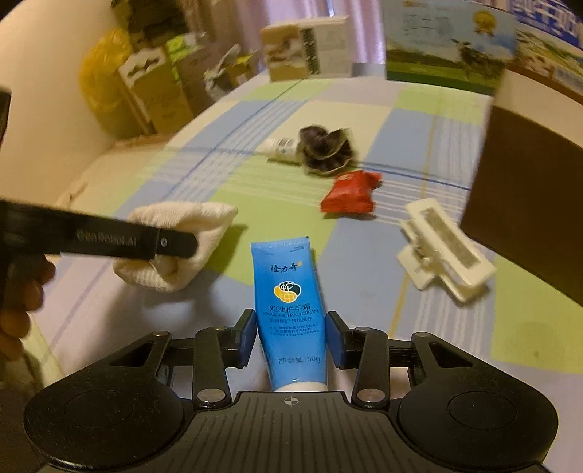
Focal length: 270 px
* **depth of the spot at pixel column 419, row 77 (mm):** 413
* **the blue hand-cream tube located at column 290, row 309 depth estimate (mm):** 141
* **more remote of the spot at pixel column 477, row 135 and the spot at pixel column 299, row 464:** spot at pixel column 477, row 135
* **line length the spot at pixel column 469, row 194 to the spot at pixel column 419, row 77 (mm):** 400
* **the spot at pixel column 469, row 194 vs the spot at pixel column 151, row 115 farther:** spot at pixel column 151, row 115
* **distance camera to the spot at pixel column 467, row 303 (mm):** 165
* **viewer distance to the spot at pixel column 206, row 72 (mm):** 944
